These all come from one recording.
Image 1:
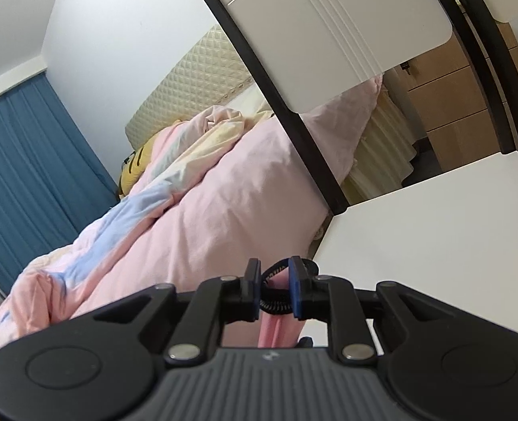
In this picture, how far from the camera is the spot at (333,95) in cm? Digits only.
43.6
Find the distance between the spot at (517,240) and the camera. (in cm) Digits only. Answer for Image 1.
22.2
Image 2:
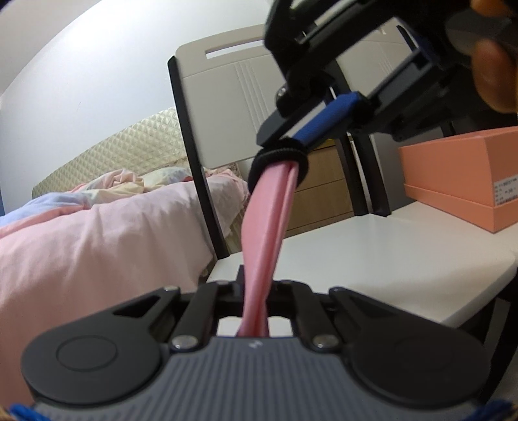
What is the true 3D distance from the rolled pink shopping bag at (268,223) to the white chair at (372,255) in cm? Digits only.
23.8
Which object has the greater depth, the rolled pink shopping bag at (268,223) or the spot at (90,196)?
spot at (90,196)
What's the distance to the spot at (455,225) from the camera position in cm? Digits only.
27.5
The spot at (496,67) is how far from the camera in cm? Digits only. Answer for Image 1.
26.3
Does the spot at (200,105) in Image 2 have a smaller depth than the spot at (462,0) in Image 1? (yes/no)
No
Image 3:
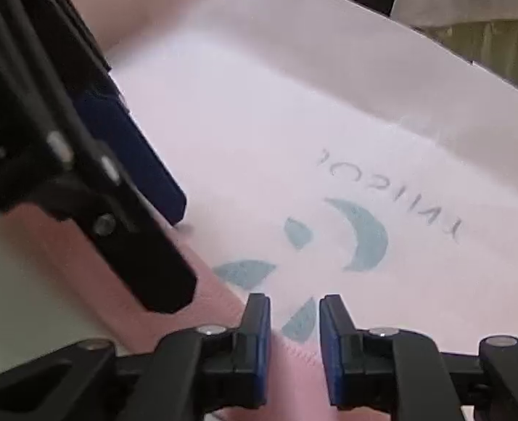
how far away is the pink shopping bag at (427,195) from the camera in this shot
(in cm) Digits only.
23.9
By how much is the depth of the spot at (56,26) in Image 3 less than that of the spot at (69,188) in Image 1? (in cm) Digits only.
244.9
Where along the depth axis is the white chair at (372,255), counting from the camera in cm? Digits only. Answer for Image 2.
29.5
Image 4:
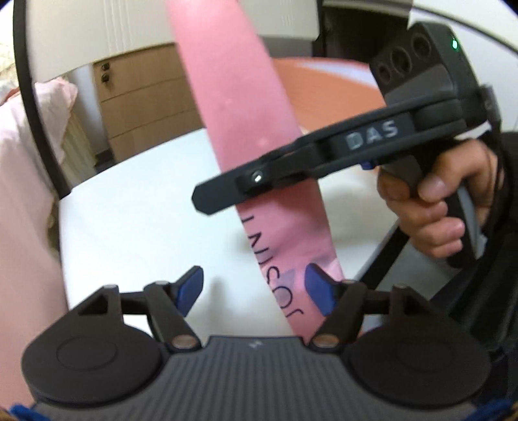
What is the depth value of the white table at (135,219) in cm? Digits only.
26.3
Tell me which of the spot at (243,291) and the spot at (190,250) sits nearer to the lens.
spot at (243,291)
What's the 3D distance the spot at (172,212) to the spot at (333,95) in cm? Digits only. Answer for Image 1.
32.0
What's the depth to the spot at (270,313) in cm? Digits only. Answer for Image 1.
12.7
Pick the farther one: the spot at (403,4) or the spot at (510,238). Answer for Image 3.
spot at (403,4)
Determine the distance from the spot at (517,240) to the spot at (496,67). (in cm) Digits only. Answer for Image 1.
22.8
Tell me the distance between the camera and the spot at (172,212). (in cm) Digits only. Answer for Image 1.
47.1
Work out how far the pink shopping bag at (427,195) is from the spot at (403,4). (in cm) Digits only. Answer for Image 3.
32.5
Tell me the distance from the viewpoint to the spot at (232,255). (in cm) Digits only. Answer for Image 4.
22.3
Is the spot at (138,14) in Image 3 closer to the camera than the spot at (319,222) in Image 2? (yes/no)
Yes
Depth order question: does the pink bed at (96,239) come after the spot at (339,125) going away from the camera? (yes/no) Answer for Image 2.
Yes
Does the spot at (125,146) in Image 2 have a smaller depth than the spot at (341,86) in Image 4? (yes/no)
No
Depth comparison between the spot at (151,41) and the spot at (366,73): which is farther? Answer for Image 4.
spot at (366,73)
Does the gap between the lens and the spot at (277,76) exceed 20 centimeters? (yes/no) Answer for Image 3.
Yes
